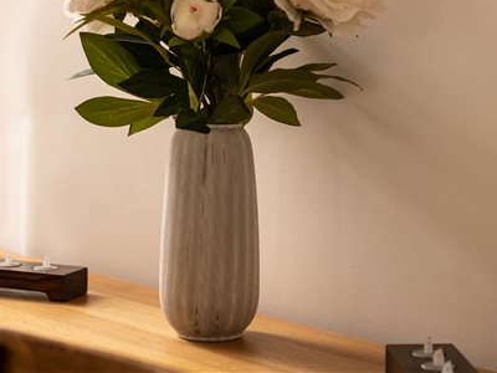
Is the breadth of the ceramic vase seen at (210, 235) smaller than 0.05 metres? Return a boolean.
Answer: false
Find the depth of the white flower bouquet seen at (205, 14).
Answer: ~198.6 centimetres
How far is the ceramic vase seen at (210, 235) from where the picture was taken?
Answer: ~206.4 centimetres
